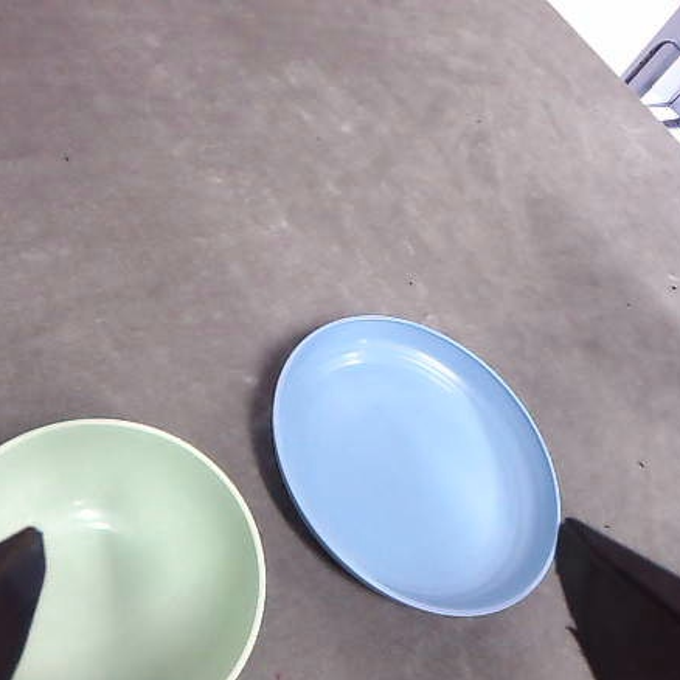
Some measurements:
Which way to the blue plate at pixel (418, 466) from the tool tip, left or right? Right
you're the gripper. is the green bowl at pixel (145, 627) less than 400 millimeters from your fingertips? Yes
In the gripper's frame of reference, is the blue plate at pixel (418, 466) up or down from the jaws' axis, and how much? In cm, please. Down by 13.9 centimeters
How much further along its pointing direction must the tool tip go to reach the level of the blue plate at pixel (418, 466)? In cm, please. 28.9 centimeters
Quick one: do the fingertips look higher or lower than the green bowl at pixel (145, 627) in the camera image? Higher
